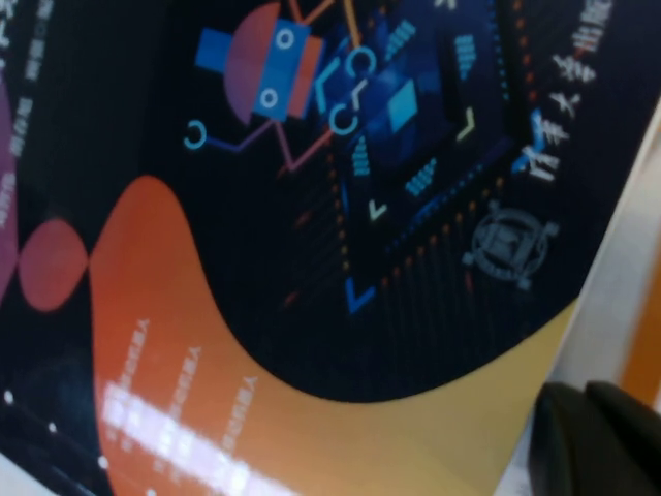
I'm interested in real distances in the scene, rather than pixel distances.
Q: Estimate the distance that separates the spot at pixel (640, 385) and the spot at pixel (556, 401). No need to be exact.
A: That's roughly 33 mm.
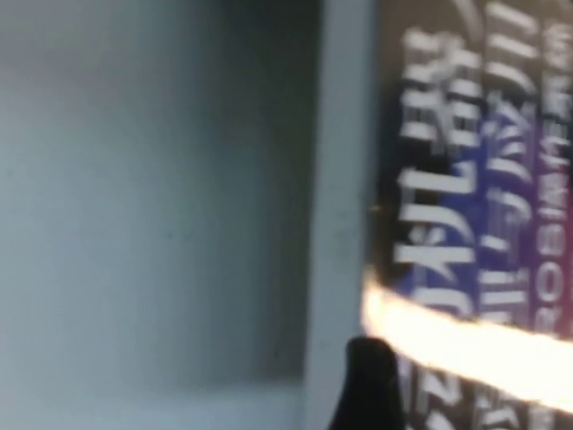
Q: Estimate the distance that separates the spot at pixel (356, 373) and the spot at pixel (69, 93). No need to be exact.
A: That's roughly 132 mm.
